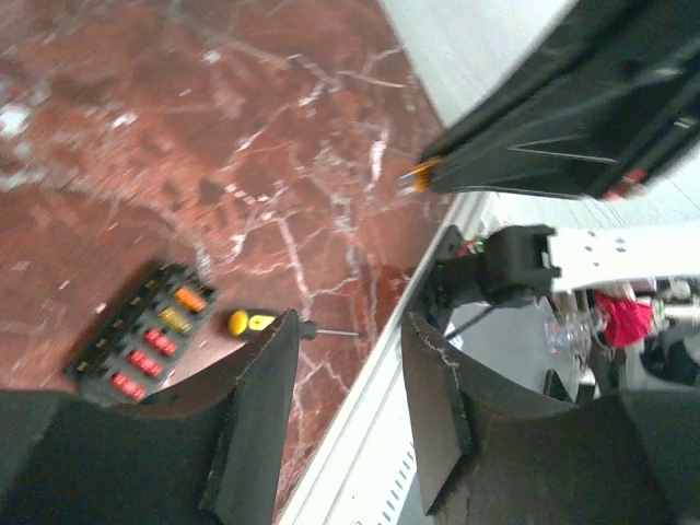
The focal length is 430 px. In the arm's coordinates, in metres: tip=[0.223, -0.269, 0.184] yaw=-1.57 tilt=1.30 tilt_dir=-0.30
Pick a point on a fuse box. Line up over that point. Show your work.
Fuse box: pixel (139, 345)
Where the gripper would land: (145, 345)
Error right in the image ≈ -0.002 m
Error up in the image ≈ 0.000 m
Image right, in the arm's axes = (cos(yaw), sin(yaw)) = (cos(-1.57), sin(-1.57)) = (0.001, -1.000)
Image up, in the arm's axes = (-sin(yaw), cos(yaw)) = (1.000, 0.001)
Move = error right × image right + error up × image up = -0.002 × (0.001, -1.000) + 0.000 × (1.000, 0.001) = (0.000, 0.002) m
New position = tip + move = (0.223, -0.269) + (0.000, 0.002) = (0.223, -0.267) m
Distance to move = √(0.000² + 0.002²) = 0.002 m
Lined up to begin with (within 0.02 m)? 0.002 < 0.02, so yes
